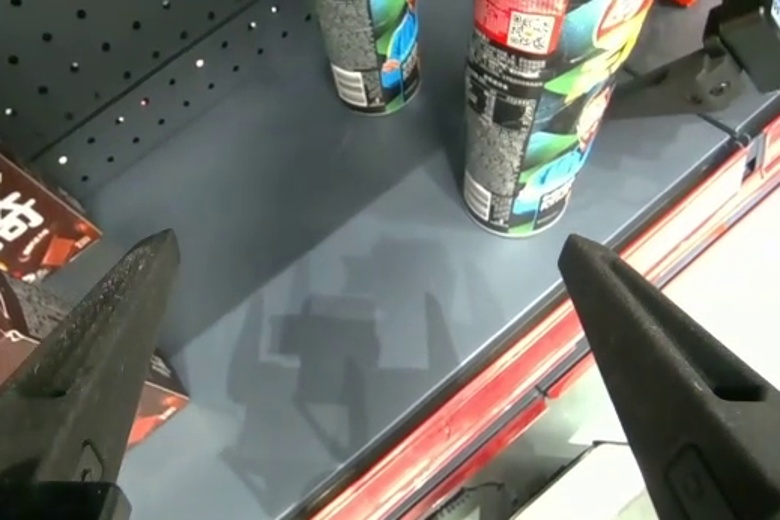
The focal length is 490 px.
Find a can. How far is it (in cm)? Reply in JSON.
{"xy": [368, 27], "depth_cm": 29.9}
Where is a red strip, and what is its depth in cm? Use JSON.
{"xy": [448, 430], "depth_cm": 29.6}
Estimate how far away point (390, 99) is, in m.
0.358
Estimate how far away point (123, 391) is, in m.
0.096
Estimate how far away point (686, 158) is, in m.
0.317
